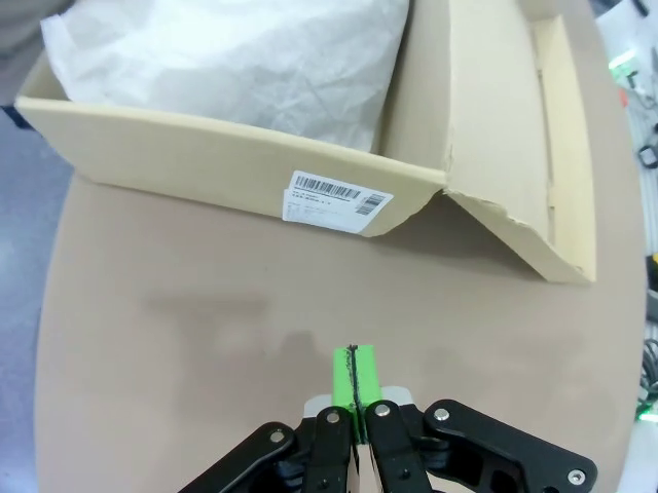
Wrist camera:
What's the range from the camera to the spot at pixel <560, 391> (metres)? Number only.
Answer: 0.288
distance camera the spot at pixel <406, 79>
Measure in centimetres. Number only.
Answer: 25.2
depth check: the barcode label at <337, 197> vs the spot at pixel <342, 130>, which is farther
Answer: spot at pixel <342, 130>
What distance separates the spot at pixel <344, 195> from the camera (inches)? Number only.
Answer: 7.3
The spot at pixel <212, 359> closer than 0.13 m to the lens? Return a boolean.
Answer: false
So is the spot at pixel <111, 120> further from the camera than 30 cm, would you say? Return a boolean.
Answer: false
